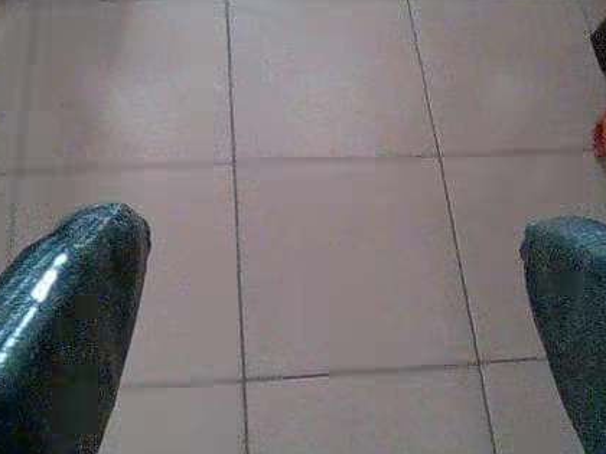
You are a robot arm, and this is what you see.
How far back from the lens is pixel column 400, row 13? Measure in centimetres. 91.2 cm, roughly.
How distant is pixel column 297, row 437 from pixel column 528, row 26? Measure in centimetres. They're about 69.8 cm apart.
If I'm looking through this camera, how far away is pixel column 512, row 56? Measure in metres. Pixel column 512, row 56 sits about 0.895 m away.
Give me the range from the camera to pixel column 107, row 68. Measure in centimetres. Approximately 84.8 cm.
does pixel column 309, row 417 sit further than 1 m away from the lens nope
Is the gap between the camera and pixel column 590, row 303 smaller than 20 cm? yep
